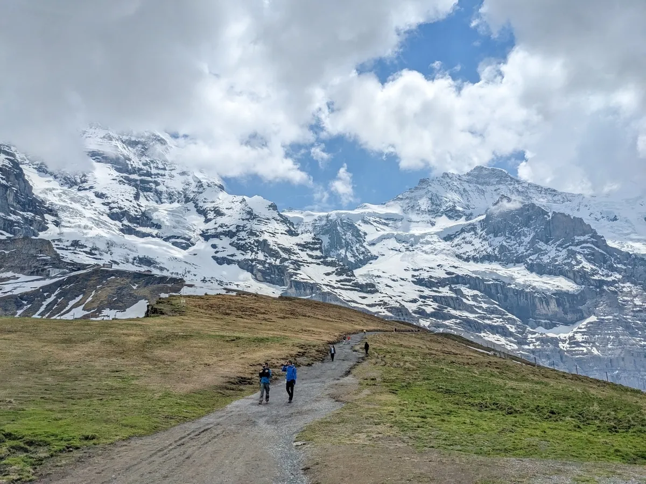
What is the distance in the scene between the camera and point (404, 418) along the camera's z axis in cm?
2777

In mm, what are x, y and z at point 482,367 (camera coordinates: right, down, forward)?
(17863, 14067, 58812)

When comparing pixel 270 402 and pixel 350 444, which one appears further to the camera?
pixel 270 402

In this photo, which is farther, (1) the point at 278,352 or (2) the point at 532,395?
(1) the point at 278,352

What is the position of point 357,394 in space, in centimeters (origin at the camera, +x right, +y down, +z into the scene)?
(237, 1057, 3641)

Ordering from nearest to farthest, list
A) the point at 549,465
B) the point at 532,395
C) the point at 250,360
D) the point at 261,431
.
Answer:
the point at 549,465, the point at 261,431, the point at 532,395, the point at 250,360

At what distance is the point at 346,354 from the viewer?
219 ft

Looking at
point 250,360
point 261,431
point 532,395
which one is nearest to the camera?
point 261,431

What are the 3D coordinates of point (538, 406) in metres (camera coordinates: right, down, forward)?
(13.70, 10.51, 33.47)

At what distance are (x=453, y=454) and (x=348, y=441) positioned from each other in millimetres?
4486

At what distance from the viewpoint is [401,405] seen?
3195 centimetres

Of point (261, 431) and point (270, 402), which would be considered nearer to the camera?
point (261, 431)

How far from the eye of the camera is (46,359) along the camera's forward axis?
43188 mm

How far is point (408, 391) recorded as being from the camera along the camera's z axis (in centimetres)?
3850

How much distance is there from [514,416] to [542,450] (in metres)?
8.79

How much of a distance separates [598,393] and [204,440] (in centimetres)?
3798

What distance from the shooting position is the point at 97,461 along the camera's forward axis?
66.5ft

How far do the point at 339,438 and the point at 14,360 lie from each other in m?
31.3

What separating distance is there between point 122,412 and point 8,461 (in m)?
9.01

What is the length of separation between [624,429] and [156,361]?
1428 inches

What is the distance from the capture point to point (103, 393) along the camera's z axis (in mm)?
32969

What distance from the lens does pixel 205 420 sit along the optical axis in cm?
2836

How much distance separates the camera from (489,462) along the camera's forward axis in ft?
63.9
